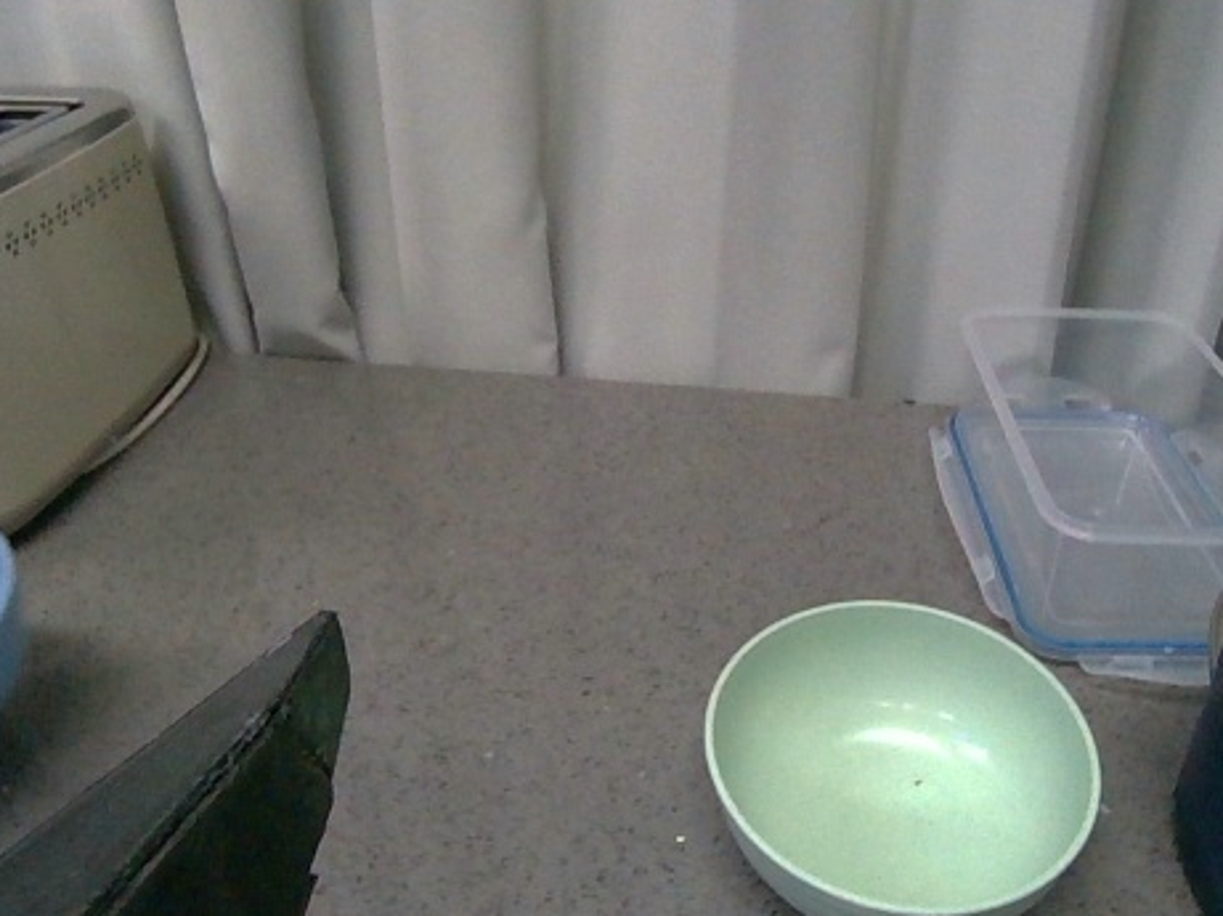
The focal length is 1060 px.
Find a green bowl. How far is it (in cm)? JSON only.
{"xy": [900, 765], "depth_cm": 41.6}
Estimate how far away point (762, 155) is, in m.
0.60
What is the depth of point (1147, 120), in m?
0.60
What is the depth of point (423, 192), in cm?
64.1
